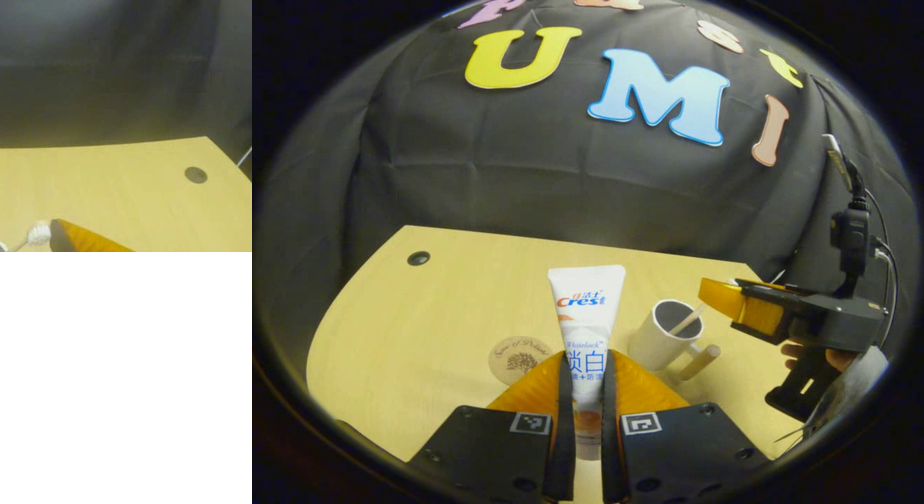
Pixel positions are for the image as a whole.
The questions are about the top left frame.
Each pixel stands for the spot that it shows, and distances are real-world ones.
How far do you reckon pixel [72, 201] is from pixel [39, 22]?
Approx. 37.5cm.
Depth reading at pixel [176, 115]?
Approx. 60.0cm.
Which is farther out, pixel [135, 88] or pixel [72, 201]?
Pixel [135, 88].
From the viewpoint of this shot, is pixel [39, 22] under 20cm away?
No.
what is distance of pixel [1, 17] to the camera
Approx. 36.5cm.
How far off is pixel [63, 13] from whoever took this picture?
Approx. 40.2cm.
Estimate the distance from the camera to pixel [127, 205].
Approx. 37.4cm.
